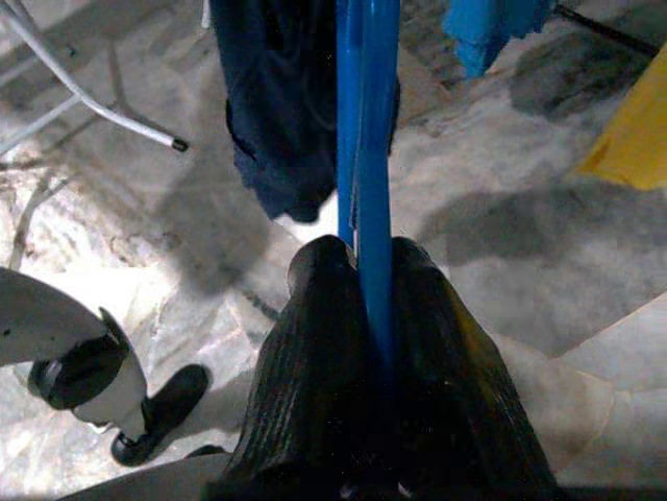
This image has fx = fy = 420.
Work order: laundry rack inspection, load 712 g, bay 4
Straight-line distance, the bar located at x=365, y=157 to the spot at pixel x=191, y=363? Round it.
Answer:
roughly 76 centimetres
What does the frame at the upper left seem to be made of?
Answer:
It seems to be made of white-painted metal tubing.
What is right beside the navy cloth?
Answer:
A long blue strip
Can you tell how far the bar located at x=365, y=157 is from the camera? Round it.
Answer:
roughly 8 centimetres
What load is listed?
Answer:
712 g
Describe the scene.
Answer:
The view looks down past two black gripper fingers at a grey and white marbled floor. Navy, blue and yellow pieces of fabric-like material hang near the top and right, with a long blue strip in the middle. A white tubular frame is at the upper left, and a foot in a dark shoe is at the lower left.
